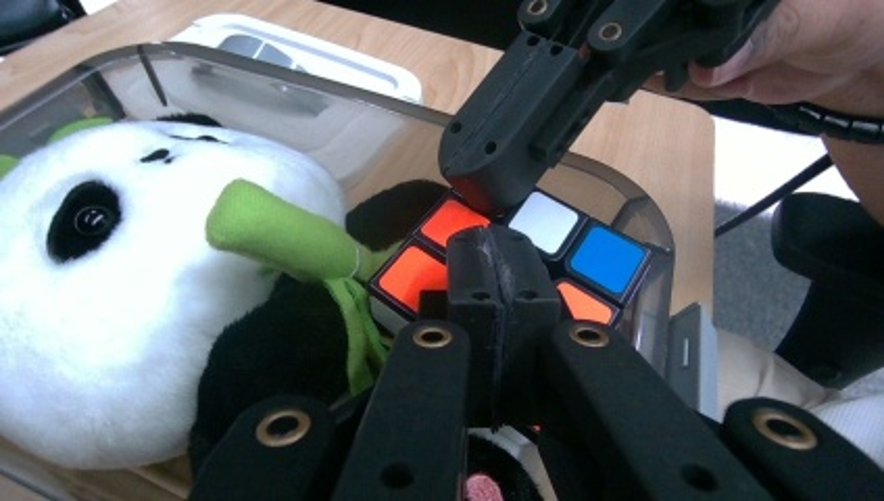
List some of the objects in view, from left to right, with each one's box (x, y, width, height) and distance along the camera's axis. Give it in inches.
- panda plush toy: [0, 115, 446, 355]; 4.9 in
- white plastic tray: [173, 15, 248, 89]; 16.7 in
- black chair: [771, 194, 113, 194]; 12.6 in

